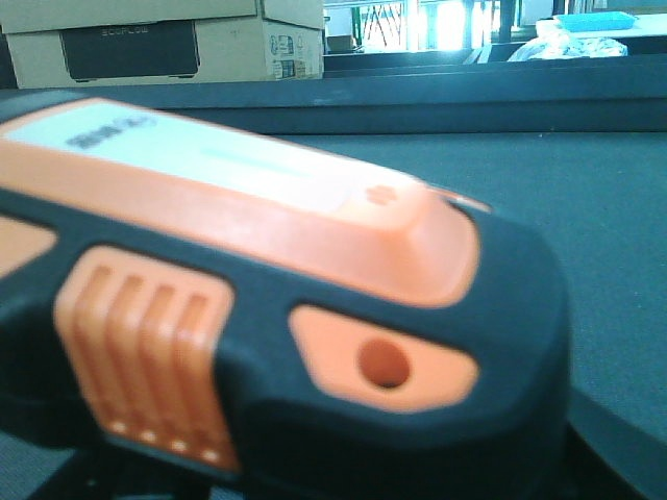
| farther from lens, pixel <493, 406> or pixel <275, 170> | pixel <275, 170> |
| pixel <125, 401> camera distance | 0.065 meters |
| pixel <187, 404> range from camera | 0.062 meters |
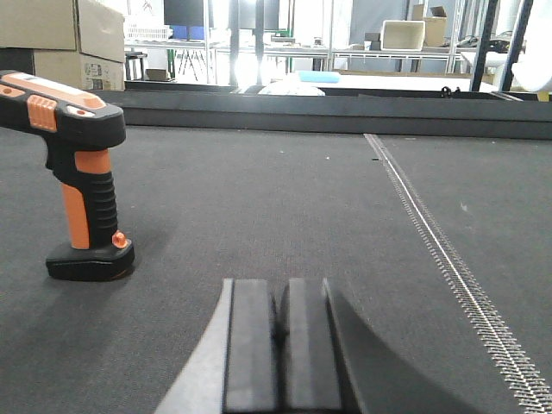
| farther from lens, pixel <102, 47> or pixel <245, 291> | pixel <102, 47> |
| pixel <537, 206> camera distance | 0.596 meters |
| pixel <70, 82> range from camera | 1.019 meters |
